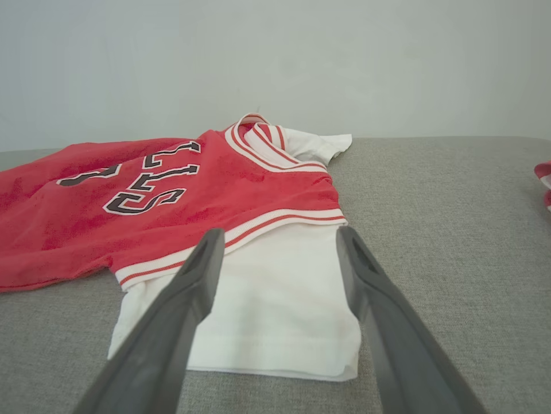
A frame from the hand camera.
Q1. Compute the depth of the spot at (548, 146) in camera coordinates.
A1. 35.3 cm.

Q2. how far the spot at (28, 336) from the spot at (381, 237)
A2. 24.7 cm.

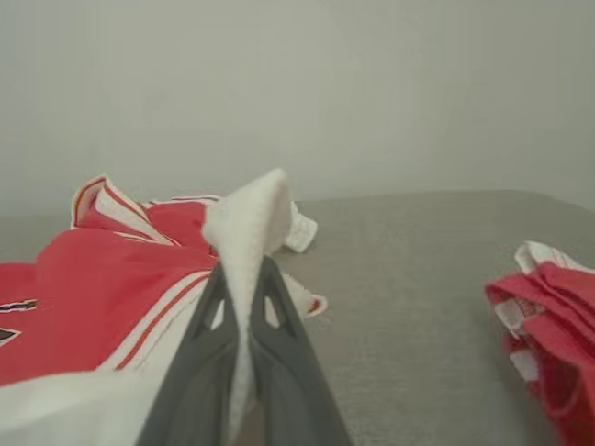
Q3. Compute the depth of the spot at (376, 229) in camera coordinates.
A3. 36.5 cm.

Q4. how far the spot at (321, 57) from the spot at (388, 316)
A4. 33.3 cm.

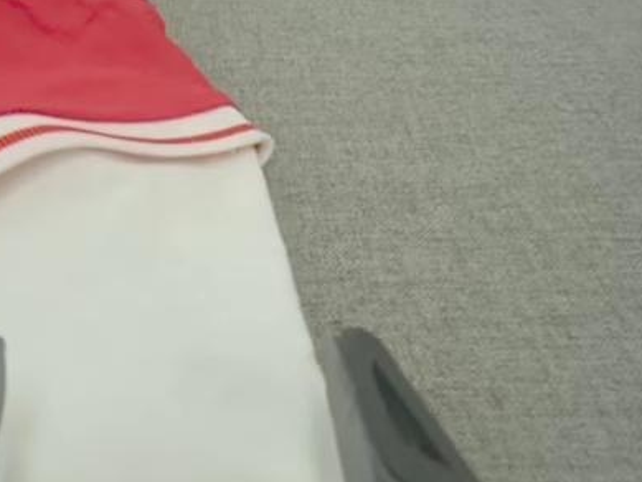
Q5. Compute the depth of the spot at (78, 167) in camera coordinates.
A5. 16.5 cm.

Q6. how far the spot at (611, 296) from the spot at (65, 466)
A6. 10.6 cm.

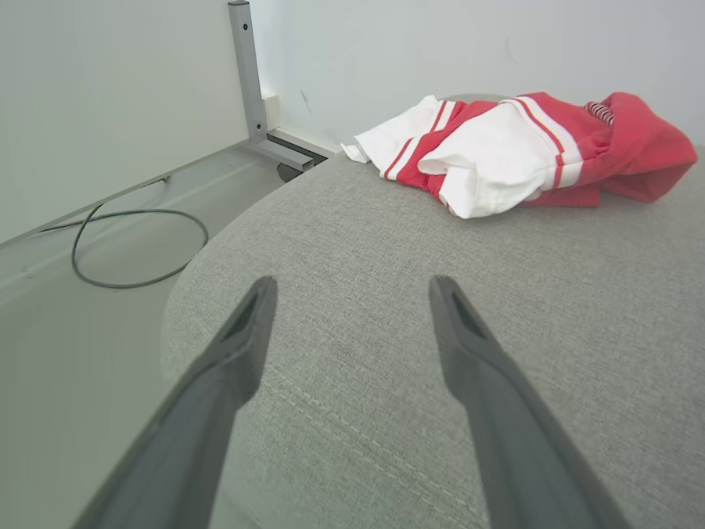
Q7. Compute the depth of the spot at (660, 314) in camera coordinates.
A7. 21.4 cm.

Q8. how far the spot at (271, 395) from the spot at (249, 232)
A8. 13.5 cm.

